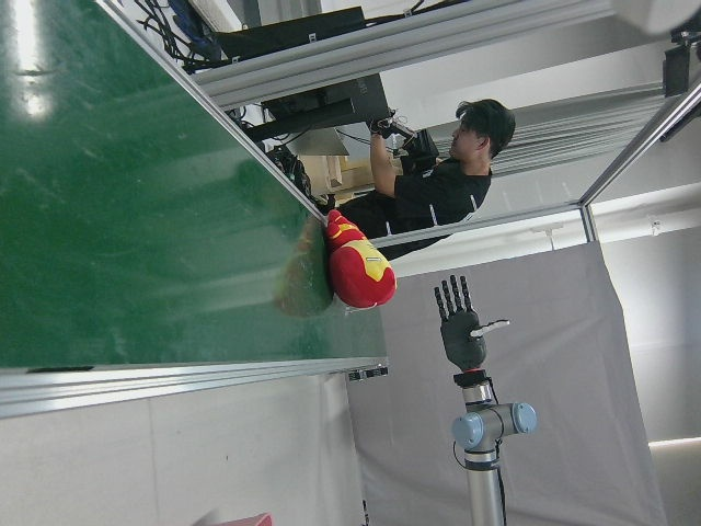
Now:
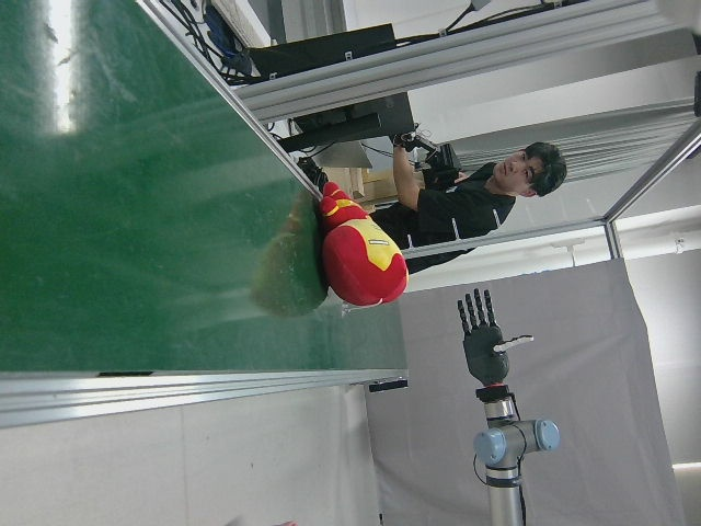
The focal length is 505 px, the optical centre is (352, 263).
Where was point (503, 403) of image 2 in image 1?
[481, 388]
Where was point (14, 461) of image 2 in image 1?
out of view
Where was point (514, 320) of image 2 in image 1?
[493, 305]
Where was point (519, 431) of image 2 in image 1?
[497, 414]
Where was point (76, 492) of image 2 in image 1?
[35, 492]
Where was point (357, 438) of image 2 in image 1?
[338, 427]
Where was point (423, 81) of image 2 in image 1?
[390, 63]
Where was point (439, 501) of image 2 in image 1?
[422, 486]
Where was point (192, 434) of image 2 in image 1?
[162, 428]
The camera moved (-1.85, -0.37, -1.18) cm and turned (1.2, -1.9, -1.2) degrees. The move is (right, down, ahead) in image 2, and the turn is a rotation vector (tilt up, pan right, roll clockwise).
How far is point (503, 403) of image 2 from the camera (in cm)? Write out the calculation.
In image 1: (481, 388)
Lens distortion: small
Without the rotation = (481, 388) rotated by (-1.2, 1.9, 1.2) degrees = (497, 403)
Shift in x = 497 - 503 = -6 px, too small to triangulate
Depth ≈ 134.5 cm
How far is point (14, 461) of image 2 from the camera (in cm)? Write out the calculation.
In image 1: out of view, so can't triangulate
Depth ≈ 42.5 cm
